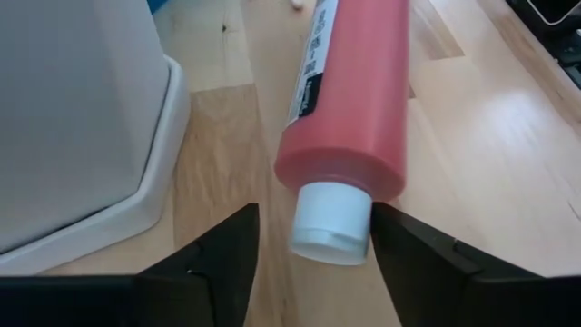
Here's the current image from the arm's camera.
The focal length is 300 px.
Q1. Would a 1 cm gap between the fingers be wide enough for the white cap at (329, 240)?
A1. Nope

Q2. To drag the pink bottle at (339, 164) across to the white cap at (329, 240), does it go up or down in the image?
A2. Down

